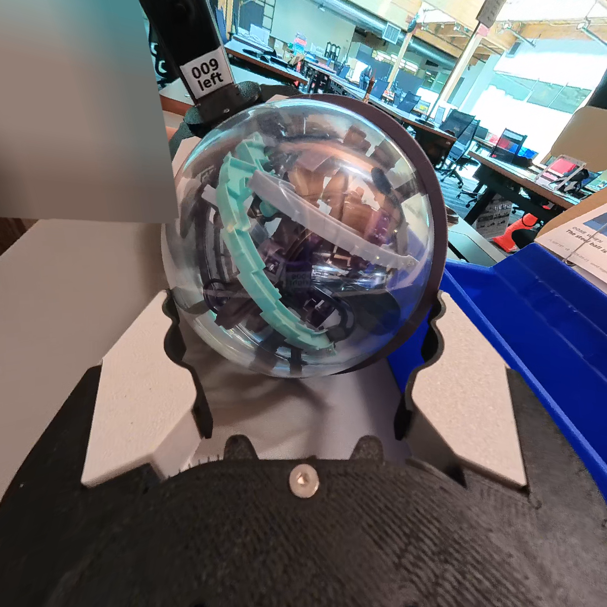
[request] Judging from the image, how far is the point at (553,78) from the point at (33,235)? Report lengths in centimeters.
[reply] 743.1 centimeters
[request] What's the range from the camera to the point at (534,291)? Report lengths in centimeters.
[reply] 29.9 centimeters
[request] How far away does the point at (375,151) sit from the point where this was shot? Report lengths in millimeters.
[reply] 118 millimeters
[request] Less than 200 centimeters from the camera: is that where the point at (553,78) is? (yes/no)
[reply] no
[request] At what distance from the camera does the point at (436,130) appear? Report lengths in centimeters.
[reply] 286.5 centimeters
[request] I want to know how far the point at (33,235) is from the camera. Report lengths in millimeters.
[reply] 216 millimeters
